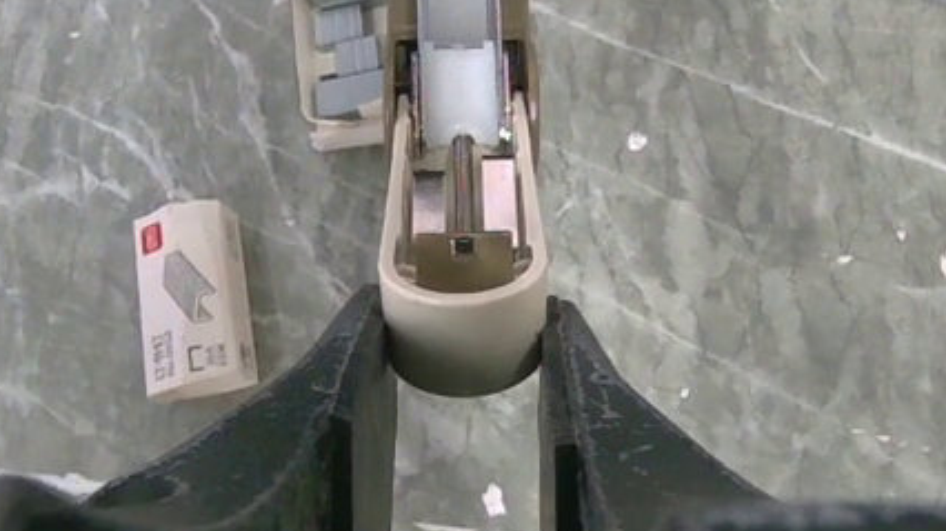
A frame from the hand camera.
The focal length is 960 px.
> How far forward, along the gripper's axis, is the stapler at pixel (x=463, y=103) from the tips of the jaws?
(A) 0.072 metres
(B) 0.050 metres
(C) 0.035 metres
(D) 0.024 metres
C
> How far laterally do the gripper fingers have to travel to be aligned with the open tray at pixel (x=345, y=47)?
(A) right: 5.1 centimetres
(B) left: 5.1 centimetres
B
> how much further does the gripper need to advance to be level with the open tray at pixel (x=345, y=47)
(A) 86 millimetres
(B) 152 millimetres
B
